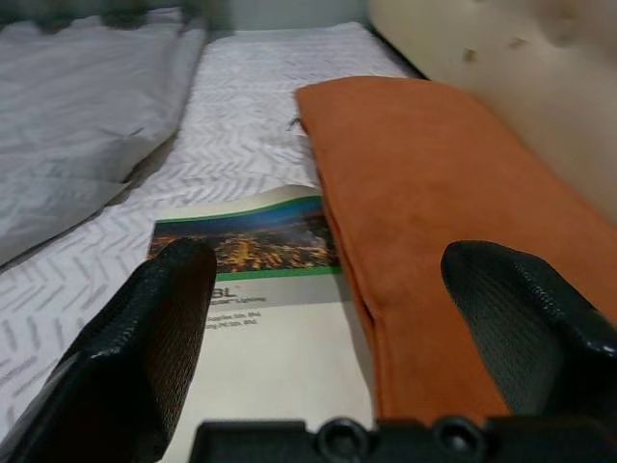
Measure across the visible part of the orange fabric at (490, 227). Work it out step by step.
Physical span: about 19.4 cm
Edge pixels: (344, 266), (584, 203)
Apparent span = sqrt((584 - 344)^2 + (266 - 203)^2) = 248 px
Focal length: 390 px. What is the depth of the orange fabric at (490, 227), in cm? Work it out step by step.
Distance from the camera = focal length * physical span / apparent span = 390 * 19.4 / 248 = 30.5 cm
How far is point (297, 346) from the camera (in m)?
0.305
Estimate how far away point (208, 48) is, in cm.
83.9
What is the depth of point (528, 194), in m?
0.294
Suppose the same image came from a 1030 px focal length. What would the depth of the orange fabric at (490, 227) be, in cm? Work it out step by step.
Distance from the camera = focal length * physical span / apparent span = 1030 * 19.4 / 248 = 80.6 cm
